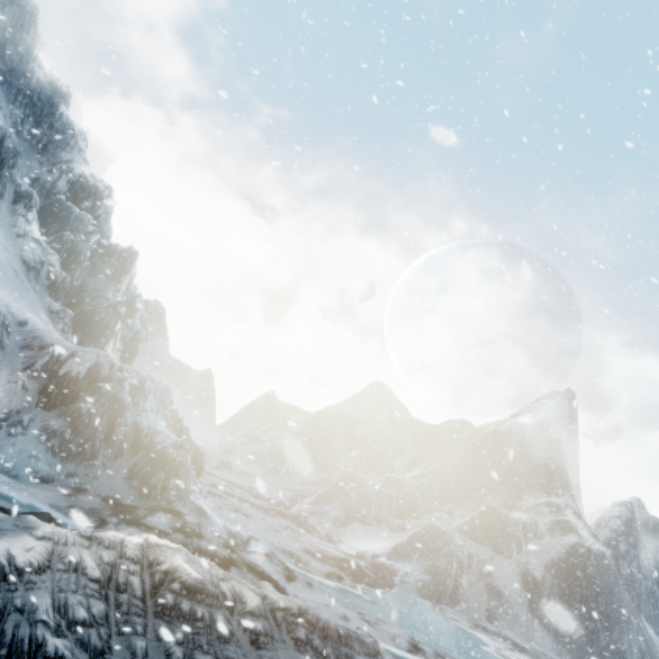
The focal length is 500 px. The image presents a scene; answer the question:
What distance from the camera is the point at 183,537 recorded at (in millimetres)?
15771

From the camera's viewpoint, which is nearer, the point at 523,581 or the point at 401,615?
the point at 401,615

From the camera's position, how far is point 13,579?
6.53m

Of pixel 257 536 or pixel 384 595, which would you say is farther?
pixel 384 595

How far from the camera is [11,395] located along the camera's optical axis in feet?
60.8

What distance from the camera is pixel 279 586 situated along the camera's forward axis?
667 inches

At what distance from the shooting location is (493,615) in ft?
130

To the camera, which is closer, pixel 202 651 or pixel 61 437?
pixel 202 651

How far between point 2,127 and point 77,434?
75.4 feet

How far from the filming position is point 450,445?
249ft

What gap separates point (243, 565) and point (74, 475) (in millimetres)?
7169

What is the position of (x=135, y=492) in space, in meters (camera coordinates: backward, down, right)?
(-19.18, 6.42, -7.57)

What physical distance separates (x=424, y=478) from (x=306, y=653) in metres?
60.4

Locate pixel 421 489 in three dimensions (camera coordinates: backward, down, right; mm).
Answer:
(-62724, 20522, 11745)

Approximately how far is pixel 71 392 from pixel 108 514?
638 cm

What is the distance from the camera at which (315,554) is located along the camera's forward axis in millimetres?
30434

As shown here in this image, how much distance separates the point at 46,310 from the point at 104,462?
46.3 feet

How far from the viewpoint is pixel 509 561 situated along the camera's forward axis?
46.3 meters

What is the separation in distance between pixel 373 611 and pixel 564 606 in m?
27.3

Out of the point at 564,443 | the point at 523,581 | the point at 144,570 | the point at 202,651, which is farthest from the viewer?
the point at 564,443

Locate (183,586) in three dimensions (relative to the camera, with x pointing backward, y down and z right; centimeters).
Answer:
(-872, 463, -260)

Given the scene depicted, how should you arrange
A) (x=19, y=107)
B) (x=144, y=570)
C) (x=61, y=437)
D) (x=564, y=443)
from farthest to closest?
(x=564, y=443), (x=19, y=107), (x=61, y=437), (x=144, y=570)

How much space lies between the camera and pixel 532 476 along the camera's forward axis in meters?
63.3
